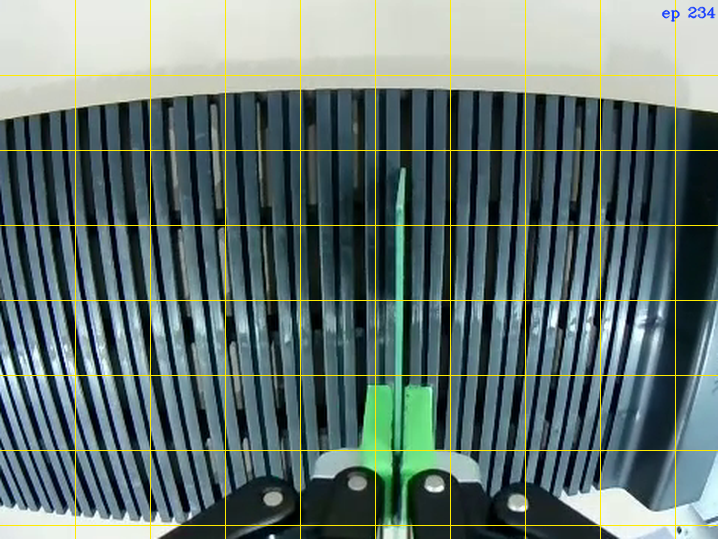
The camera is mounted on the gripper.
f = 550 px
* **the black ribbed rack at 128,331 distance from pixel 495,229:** 14.1 centimetres
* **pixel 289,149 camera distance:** 17.6 centimetres
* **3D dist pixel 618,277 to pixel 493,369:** 6.2 centimetres
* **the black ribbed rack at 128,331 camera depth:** 19.3 centimetres
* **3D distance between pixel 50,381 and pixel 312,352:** 11.2 centimetres
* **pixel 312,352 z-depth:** 19.9 centimetres
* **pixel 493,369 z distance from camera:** 20.4 centimetres
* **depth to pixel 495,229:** 19.1 centimetres
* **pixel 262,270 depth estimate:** 18.8 centimetres
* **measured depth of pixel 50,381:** 19.8 centimetres
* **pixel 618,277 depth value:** 19.8 centimetres
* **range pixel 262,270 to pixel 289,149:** 4.3 centimetres
